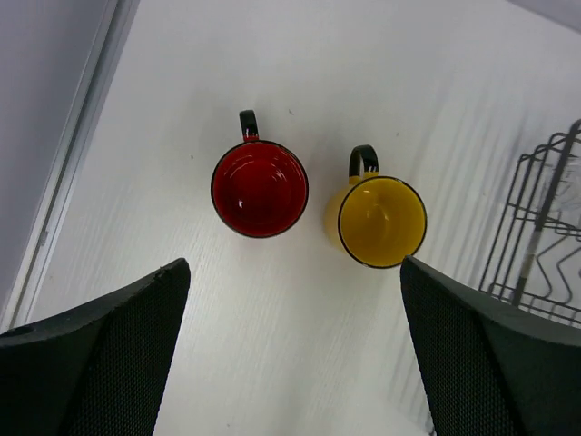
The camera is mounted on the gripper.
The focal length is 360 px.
**Along the gripper's axis, how far is the orange-yellow mug near [376, 218] ahead of the jaws? Round it. Don't use digits.**
nineteen centimetres

**Which direction, left or right, aligns the end effector with the orange-yellow mug near [376, 218]?**
right

**side-to-side offset of the red mug near [259, 191] from fingertips
Round it. Don't use digits.**
left by four centimetres

